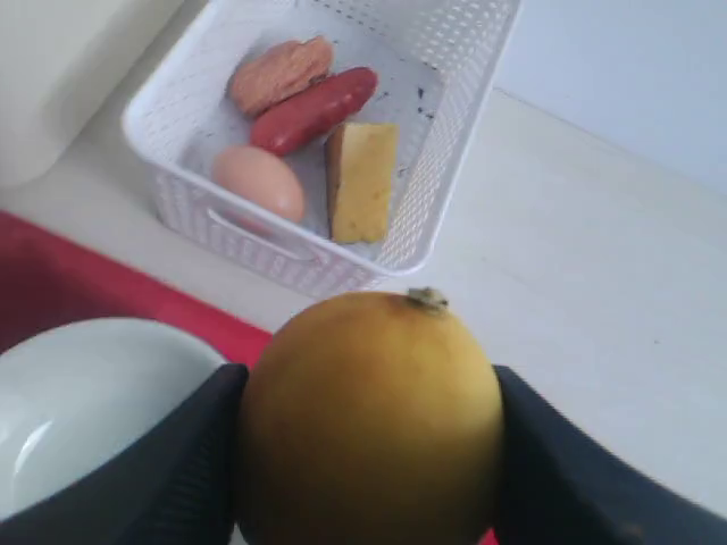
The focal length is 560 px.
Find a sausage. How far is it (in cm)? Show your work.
Pixel: (312, 110)
Opposite edges: (303, 90), (326, 132)
Apparent size = √((326 - 303)² + (132 - 90)²) = 48 px
Real size ≈ 2.8 cm
Depth = focal length · real size / apparent size = 560 · 2.8 / 48 = 32.7 cm
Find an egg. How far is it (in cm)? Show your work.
Pixel: (259, 183)
Opposite edges: (217, 156), (303, 198)
Apparent size = √((303 - 217)² + (198 - 156)²) = 96 px
Real size ≈ 5.1 cm
Depth = focal length · real size / apparent size = 560 · 5.1 / 96 = 29.8 cm
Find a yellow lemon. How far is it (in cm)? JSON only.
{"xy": [374, 414], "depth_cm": 8.7}
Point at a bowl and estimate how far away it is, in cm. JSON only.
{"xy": [80, 397], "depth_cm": 25.5}
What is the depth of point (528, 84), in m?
0.41
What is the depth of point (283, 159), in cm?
34.5
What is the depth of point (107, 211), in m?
0.31
